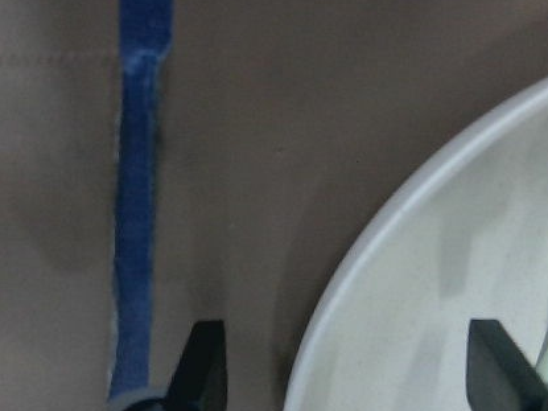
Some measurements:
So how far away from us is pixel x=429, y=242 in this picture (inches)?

6.4 in, roughly.

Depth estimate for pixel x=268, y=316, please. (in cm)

It's 16.6 cm away.

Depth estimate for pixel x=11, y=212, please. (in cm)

Approximately 13.5 cm.

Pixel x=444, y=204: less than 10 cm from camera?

No.

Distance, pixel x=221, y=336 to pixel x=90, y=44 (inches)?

It comes to 2.7 in.

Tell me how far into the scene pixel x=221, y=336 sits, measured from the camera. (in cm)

I'd estimate 14.3 cm.

